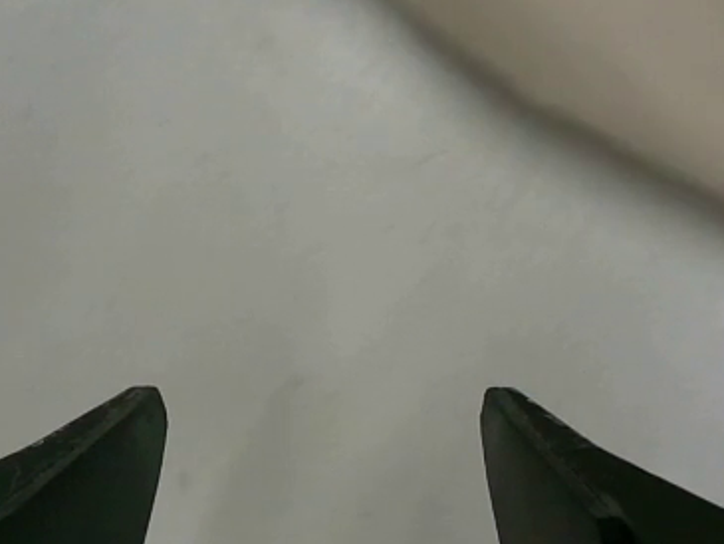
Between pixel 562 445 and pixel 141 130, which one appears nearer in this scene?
pixel 562 445

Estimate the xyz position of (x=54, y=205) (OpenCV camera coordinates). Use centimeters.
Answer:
(-10.3, -2.2, 25.8)

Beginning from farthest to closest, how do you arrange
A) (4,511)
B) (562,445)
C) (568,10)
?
(568,10)
(562,445)
(4,511)

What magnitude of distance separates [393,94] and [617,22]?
69 mm

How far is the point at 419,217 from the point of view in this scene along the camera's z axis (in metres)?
0.248

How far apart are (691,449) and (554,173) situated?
100 mm

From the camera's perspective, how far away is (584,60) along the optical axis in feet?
0.776

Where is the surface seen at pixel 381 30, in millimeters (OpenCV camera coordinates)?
(6, -74, 243)

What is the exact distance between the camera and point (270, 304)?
0.255 metres

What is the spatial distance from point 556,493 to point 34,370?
0.218 metres

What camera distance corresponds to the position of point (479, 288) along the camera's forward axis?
0.816 feet

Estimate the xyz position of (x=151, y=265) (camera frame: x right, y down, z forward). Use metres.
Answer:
(-0.070, -0.002, 0.257)

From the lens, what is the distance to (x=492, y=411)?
0.138 metres

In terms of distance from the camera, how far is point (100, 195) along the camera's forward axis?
0.841 feet

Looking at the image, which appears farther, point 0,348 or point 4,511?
point 0,348

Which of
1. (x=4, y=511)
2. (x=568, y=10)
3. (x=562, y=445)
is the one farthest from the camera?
(x=568, y=10)

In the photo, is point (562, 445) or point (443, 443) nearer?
point (562, 445)

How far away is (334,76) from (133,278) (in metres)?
0.094

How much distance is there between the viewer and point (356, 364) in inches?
10.03

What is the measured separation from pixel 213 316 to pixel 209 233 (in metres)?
0.028

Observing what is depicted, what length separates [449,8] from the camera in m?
0.240

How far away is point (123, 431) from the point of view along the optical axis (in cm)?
12.5

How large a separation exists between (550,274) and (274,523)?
0.125m
